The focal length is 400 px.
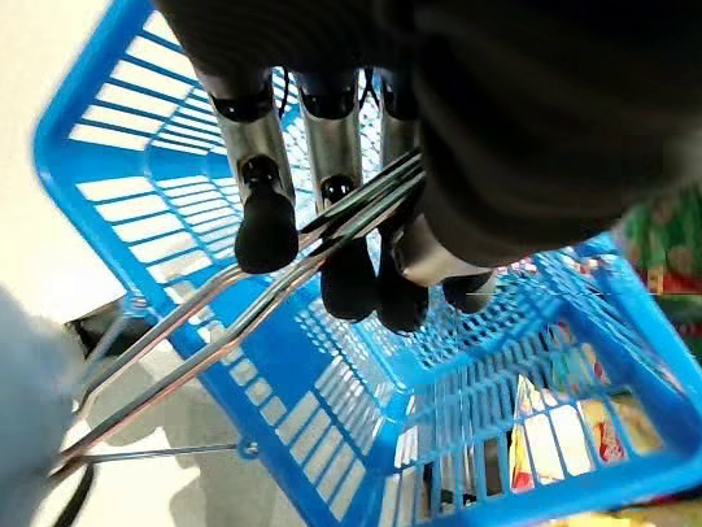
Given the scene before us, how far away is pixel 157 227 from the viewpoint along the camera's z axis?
12.20 inches

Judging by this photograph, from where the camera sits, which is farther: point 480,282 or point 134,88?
point 134,88

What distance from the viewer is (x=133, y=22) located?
8.97 inches

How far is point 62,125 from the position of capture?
0.265m

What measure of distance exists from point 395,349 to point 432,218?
1.266 ft

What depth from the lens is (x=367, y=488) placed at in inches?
12.00

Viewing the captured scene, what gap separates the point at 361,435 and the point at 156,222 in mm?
253

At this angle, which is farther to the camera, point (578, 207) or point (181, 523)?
point (181, 523)

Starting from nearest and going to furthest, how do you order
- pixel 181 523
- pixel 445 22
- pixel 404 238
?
1. pixel 445 22
2. pixel 404 238
3. pixel 181 523

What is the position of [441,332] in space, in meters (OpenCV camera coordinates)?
(0.098, 0.076, 0.438)

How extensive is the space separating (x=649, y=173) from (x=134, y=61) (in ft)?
0.941

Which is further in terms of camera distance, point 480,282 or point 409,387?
point 409,387

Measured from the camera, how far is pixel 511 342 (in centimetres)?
39.5

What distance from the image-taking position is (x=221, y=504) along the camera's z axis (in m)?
0.545

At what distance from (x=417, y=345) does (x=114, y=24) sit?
37.0 cm

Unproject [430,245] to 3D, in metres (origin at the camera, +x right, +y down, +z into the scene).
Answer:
(0.018, -0.004, 0.094)

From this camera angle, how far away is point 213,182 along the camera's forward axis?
38.8cm

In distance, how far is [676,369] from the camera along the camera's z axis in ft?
0.671

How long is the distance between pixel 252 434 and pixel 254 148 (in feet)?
0.617

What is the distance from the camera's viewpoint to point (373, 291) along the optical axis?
120 mm

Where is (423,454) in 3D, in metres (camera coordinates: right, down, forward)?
(0.063, 0.165, 0.338)

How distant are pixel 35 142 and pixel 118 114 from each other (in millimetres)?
54

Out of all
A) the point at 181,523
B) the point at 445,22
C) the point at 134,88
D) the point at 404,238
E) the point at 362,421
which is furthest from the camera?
the point at 181,523
